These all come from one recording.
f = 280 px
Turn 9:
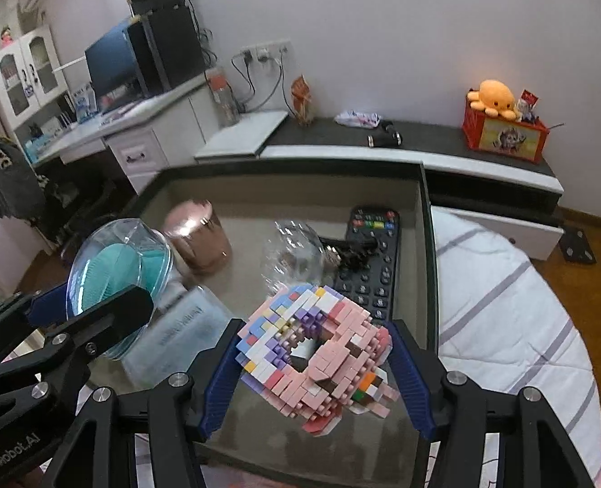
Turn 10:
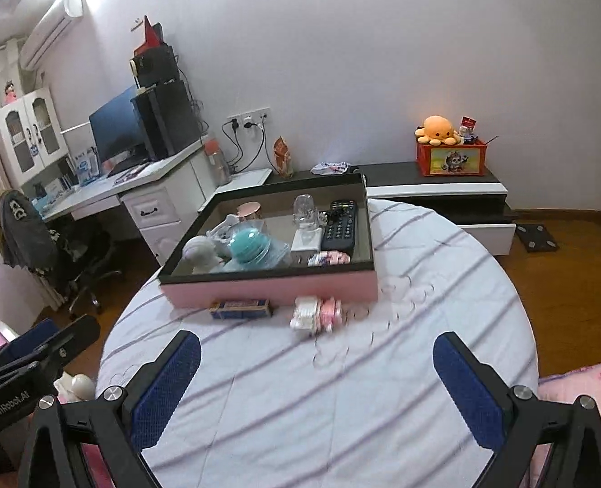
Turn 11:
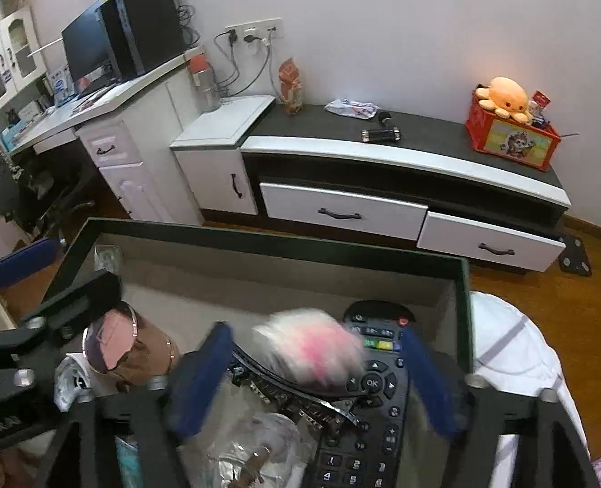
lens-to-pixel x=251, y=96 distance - 1099 mm
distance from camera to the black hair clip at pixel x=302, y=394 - 123 mm
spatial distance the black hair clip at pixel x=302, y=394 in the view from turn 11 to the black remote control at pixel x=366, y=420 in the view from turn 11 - 37 mm
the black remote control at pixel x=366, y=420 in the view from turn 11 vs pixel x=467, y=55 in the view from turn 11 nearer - the black remote control at pixel x=366, y=420 in the view from turn 11
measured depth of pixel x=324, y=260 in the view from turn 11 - 157 mm
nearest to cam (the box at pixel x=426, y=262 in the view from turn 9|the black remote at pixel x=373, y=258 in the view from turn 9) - the box
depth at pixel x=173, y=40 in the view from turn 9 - 831 mm
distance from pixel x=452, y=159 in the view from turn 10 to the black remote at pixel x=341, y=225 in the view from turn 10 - 1025 mm
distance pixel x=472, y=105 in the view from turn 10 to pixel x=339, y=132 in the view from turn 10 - 738 mm
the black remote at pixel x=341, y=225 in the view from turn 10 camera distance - 404 mm
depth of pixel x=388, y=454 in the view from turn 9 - 121 mm
